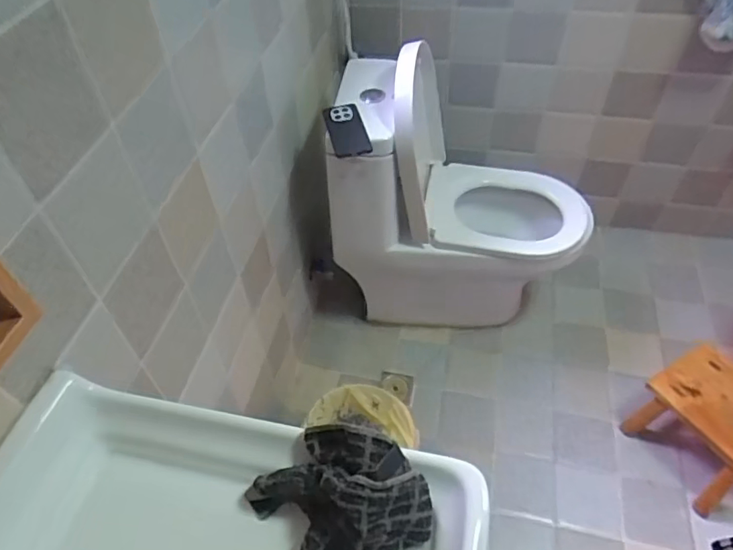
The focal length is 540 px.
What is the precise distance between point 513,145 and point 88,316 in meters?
1.355

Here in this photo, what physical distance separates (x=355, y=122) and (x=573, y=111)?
0.787 m

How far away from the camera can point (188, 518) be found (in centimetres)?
54.2

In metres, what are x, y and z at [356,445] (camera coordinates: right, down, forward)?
(-0.009, 0.156, 0.489)

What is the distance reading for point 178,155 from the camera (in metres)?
0.915

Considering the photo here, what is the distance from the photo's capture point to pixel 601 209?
1.745m

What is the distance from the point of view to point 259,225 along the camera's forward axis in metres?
1.130

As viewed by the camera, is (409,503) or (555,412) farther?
(555,412)

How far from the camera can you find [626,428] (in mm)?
1381

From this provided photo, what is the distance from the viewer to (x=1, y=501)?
51.4cm

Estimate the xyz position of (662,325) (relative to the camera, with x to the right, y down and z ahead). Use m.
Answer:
(0.845, 0.145, 1.569)

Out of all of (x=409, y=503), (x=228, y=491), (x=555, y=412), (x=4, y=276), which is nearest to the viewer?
(x=4, y=276)

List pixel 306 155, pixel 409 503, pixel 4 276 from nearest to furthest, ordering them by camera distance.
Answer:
pixel 4 276 → pixel 409 503 → pixel 306 155

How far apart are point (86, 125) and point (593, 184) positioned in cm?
152.3

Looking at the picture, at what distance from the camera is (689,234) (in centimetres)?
180.2

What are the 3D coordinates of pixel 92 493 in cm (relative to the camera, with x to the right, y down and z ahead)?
(-28.6, 22.8, 54.9)

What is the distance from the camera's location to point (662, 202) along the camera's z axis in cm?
173.7

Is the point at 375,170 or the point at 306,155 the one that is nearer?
the point at 375,170

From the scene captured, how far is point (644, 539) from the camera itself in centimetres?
126.6

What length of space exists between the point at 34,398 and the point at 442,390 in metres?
1.141

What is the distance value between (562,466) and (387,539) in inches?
40.34

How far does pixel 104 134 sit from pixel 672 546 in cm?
143.4

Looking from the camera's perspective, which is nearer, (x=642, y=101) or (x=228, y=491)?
(x=228, y=491)
